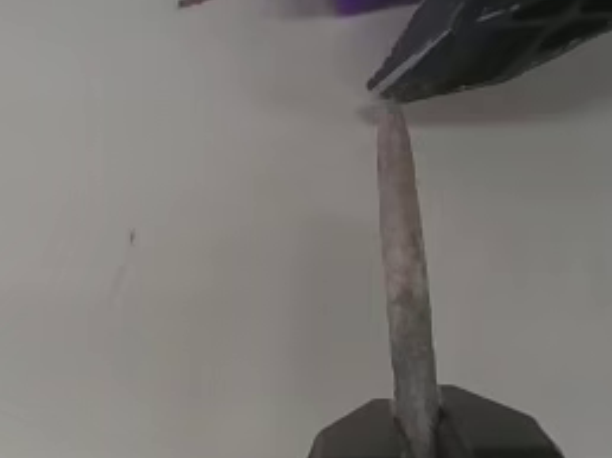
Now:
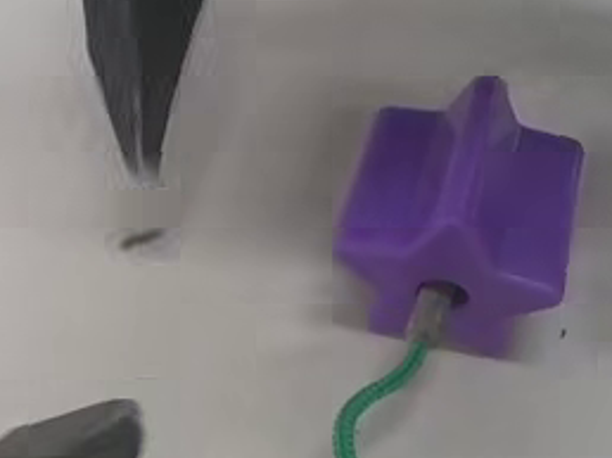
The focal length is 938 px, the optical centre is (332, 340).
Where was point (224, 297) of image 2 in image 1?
[280, 59]
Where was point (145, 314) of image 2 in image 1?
[201, 73]
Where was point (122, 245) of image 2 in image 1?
[174, 8]
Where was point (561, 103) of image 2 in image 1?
out of view
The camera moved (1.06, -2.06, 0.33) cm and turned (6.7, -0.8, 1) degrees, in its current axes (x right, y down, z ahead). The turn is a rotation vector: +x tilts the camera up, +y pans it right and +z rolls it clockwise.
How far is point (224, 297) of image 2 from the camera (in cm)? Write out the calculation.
Same point in image 1: (280, 59)
Lens distortion: small
Corrected for the turn = (280, 59) rotated by (-6.7, 0.8, -1) degrees = (291, 176)
Disparity in y = 176 - 297 = -121 px
Pixels from centre = 176 - 340 = -164 px
Depth = (focal length * move down - pixels from centre * move ahead) / disparity = (938 * (-2.06) - (-164) * 0.33) / (-121) = (-1932.28 - (-54.12)) / (-121) = -1878.16 / (-121) = 15.5 cm
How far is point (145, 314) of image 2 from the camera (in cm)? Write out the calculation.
Same point in image 1: (201, 73)
Lens distortion: small
Corrected for the turn = (201, 73) rotated by (-6.7, 0.8, -1) degrees = (214, 191)
Disparity in y = 191 - 314 = -123 px
Pixels from centre = 191 - 340 = -149 px
Depth = (focal length * move down - pixels from centre * move ahead) / disparity = (938 * (-2.06) - (-149) * 0.33) / (-123) = (-1932.28 - (-49.17)) / (-123) = -1883.11 / (-123) = 15.3 cm
